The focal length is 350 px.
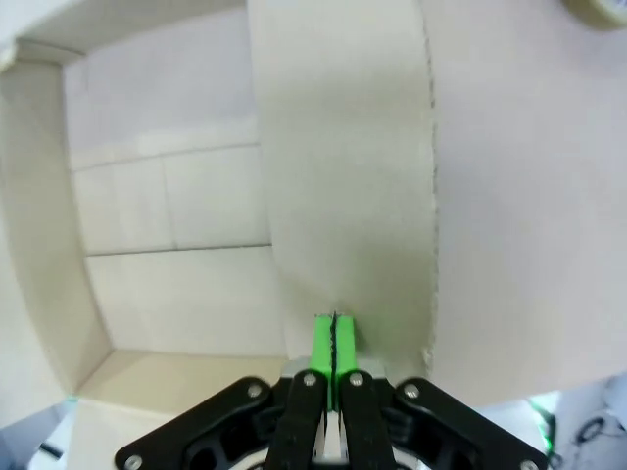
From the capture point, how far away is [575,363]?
1.087 ft

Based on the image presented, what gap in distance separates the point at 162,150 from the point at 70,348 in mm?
229

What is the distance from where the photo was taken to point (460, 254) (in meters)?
0.308

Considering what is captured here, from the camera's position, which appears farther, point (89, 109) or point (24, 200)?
point (89, 109)

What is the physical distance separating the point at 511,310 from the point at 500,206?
0.111 metres

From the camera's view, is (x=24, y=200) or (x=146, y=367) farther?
(x=146, y=367)

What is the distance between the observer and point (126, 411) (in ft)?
0.932

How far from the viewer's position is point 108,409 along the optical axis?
11.21 inches

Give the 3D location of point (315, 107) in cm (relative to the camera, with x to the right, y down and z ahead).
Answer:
(0.1, -7.1, 17.5)

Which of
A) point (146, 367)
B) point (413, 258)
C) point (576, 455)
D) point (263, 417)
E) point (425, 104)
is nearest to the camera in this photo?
point (263, 417)

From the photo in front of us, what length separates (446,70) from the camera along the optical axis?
0.262m

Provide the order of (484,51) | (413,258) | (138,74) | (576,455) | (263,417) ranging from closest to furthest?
(263,417), (413,258), (484,51), (138,74), (576,455)

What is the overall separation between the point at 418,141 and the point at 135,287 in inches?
12.63

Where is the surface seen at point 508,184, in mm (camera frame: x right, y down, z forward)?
(176, -54, 284)

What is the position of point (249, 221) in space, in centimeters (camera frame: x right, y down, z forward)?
(-5.8, -2.0, 31.6)

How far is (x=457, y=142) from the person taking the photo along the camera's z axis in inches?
11.00

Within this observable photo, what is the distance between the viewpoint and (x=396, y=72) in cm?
15.7

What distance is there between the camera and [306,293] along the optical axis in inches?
8.19

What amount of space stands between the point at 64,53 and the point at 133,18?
0.096 metres

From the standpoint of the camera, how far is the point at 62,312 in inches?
11.72

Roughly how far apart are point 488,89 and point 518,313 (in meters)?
0.222

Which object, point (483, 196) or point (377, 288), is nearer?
point (377, 288)

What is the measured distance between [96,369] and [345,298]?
0.323m
